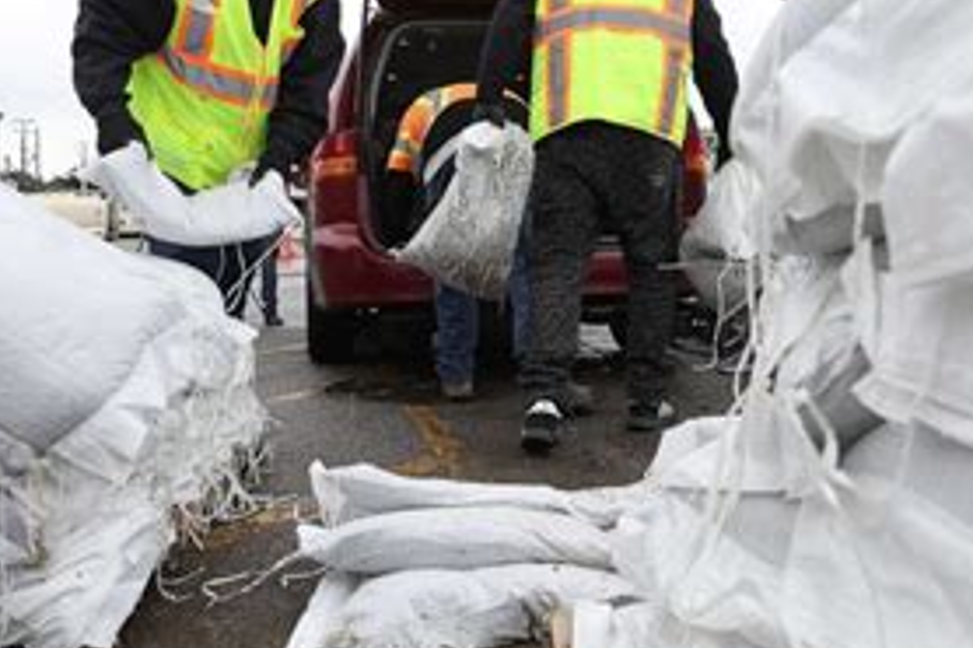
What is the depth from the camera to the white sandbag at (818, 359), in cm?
82.4
